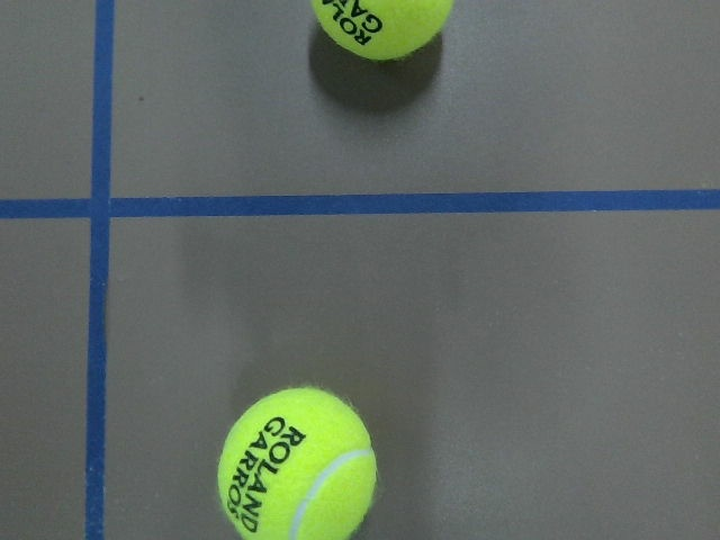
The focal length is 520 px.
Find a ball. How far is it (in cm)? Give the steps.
Position in the image: (296, 469)
Edges: (219, 463), (375, 463)
Size in the image = 375 − 219 = 156 px
Real size ≈ 6.5 cm
Depth = focal length × real size ÷ size in the image = 520 × 6.5 ÷ 156 = 21.7 cm
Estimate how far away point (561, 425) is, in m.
0.264
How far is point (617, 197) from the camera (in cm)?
26.5
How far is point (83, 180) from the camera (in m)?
0.272
